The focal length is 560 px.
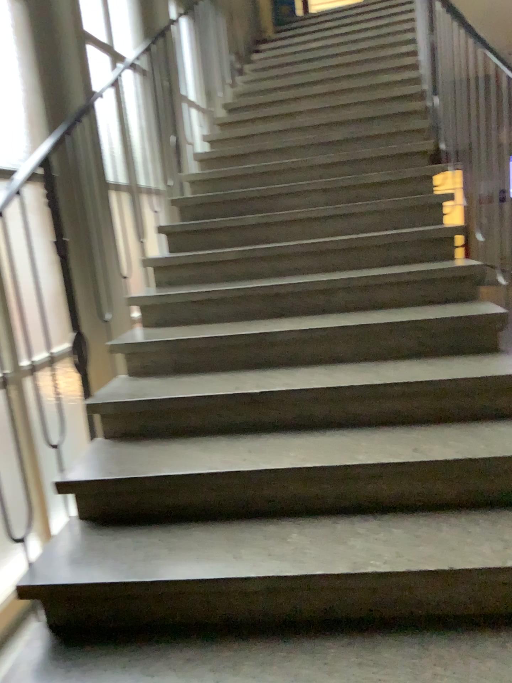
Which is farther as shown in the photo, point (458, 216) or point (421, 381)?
point (458, 216)

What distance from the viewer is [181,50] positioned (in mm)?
3957

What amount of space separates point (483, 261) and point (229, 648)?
6.62ft

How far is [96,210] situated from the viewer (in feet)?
9.57

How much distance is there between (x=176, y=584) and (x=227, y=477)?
36 centimetres

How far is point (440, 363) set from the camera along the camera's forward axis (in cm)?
208

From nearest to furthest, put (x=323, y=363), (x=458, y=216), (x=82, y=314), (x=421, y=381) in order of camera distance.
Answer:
(x=421, y=381), (x=323, y=363), (x=458, y=216), (x=82, y=314)

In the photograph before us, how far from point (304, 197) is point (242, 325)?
1.21 m

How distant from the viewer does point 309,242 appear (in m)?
2.96

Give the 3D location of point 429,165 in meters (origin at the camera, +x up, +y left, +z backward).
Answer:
(0.97, -1.00, -3.24)

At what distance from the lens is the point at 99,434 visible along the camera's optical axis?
6.97 feet

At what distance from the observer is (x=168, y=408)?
6.82ft

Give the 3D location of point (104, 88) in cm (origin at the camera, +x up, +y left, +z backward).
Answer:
(131, 81, -301)

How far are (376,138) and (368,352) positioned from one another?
196 cm

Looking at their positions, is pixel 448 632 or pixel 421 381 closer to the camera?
pixel 448 632

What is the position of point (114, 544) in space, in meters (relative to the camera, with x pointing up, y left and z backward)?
(-0.63, 0.42, -1.68)

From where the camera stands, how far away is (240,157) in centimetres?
396

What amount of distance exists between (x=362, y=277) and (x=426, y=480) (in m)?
1.10

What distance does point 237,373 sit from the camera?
7.25ft

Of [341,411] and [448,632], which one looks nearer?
[448,632]

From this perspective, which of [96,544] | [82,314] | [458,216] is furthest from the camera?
[82,314]

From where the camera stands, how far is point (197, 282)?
9.45 feet

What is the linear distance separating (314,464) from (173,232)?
194 centimetres
